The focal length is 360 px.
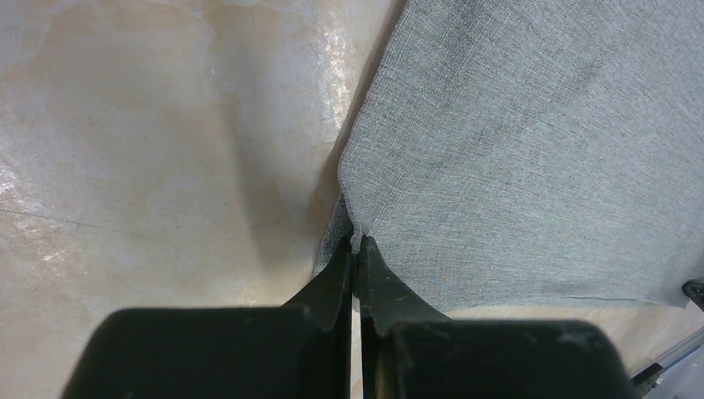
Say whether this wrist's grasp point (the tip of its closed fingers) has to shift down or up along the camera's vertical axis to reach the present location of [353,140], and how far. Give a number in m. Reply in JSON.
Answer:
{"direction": "up", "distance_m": 0.041}

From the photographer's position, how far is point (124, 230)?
110 millimetres

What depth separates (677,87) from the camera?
0.21 m

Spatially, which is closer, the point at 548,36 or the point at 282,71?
the point at 282,71

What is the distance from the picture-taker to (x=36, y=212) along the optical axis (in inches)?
3.85

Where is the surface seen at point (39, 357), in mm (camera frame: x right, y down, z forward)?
(-105, 52, 117)

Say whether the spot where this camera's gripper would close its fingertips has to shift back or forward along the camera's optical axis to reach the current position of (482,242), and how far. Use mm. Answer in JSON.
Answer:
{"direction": "forward", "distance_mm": 50}

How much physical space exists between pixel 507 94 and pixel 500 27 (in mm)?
30

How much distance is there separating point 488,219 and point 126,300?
16.7cm

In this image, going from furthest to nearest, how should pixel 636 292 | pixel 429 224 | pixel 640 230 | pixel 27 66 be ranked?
pixel 636 292 → pixel 640 230 → pixel 429 224 → pixel 27 66

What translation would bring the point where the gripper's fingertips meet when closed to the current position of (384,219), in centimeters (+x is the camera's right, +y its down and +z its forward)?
(1.2, -1.0, 0.8)

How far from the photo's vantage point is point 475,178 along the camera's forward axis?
172 mm

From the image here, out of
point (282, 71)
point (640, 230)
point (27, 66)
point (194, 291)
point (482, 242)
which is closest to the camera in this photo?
point (27, 66)

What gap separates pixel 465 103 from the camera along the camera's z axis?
0.488 ft

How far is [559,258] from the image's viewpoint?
247 millimetres

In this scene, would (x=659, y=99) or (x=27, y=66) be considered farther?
(x=659, y=99)

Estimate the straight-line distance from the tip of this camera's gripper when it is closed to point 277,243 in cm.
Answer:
3.3

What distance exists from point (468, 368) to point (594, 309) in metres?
0.37

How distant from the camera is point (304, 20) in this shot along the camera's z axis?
0.343 ft

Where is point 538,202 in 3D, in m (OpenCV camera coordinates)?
(0.104, 0.002, 0.206)

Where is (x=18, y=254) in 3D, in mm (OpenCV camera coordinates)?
(-96, 16, 101)

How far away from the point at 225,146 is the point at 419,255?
0.11m

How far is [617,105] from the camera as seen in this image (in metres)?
0.20

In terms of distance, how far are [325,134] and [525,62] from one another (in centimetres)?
9.5

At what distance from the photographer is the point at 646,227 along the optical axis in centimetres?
28.7

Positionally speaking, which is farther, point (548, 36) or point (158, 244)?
point (548, 36)

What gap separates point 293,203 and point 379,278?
0.05 metres
